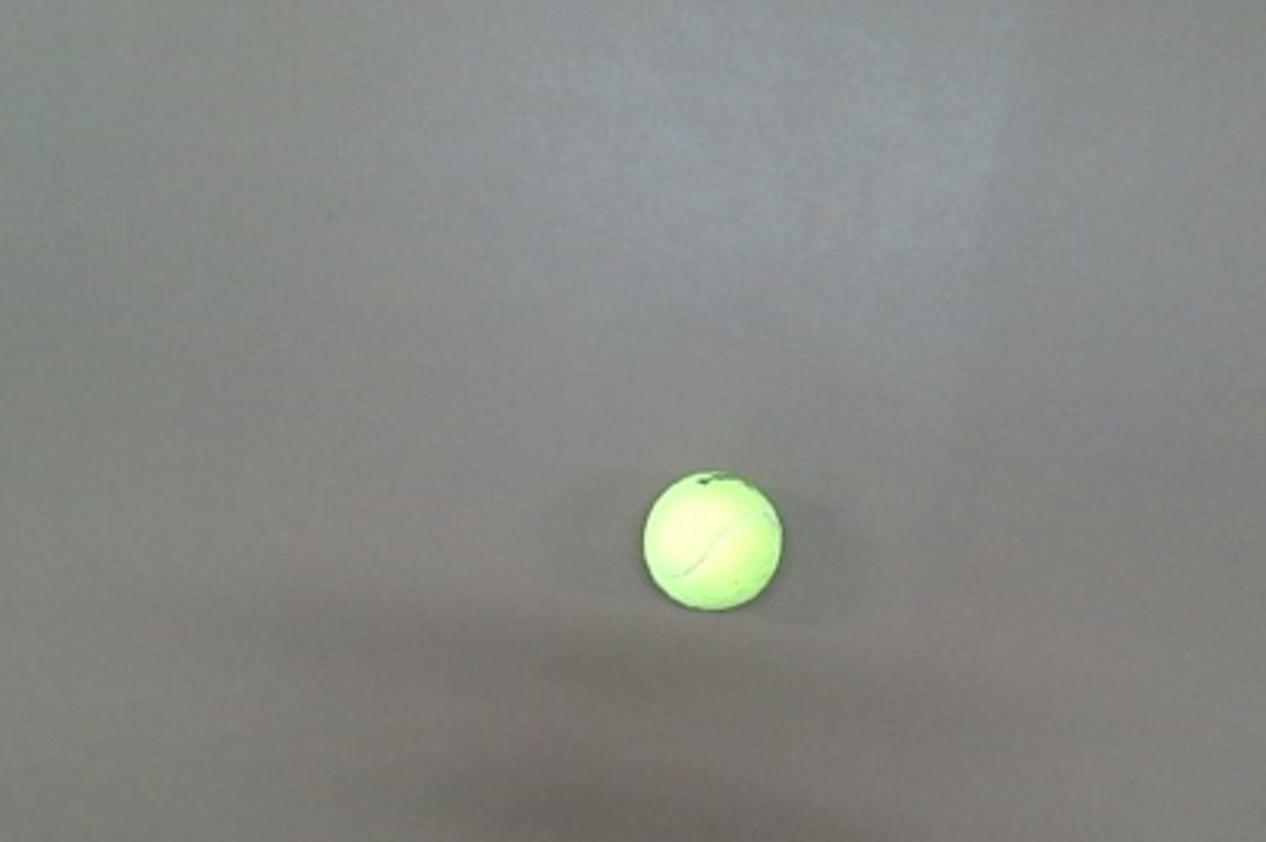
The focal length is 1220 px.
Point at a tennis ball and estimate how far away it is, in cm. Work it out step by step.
Pixel: (711, 541)
Endpoints: (642, 541), (783, 541)
Apparent size = 783 − 642 = 141 px
Real size ≈ 6.8 cm
Depth = focal length × real size ÷ apparent size = 1220 × 6.8 ÷ 141 = 58.8 cm
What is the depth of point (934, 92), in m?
0.57
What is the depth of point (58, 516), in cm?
62.5
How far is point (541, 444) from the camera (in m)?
0.61
